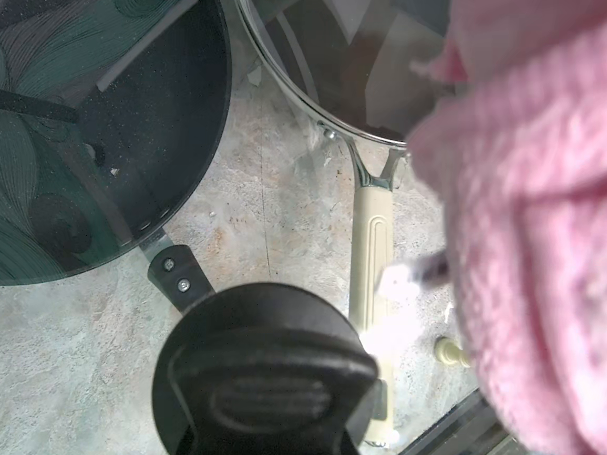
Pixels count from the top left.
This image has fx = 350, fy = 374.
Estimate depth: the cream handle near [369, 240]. 27.4 centimetres.
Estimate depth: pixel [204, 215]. 34.0 centimetres.
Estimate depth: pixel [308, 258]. 36.6 centimetres.
